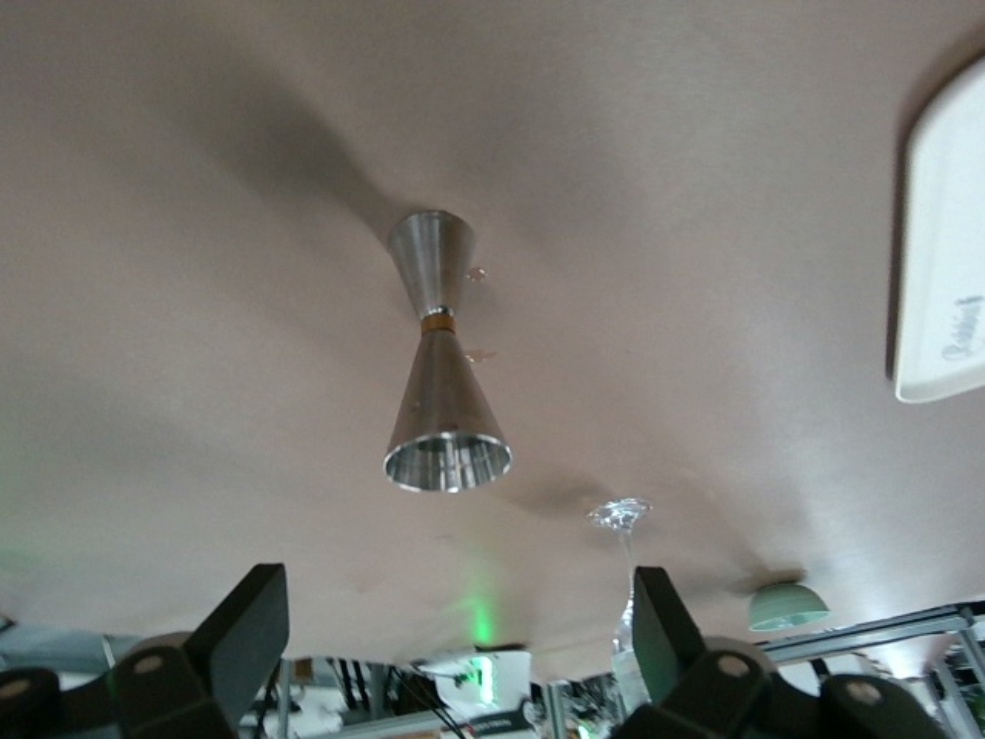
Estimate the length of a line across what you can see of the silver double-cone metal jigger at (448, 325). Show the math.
Actual size ~ 12.3 cm
Opposite edges: (448, 213), (448, 491)
Size in pixels = 491 - 213 = 278 px
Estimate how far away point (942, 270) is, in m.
0.340
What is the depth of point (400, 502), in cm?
52.5
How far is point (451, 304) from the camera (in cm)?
26.5
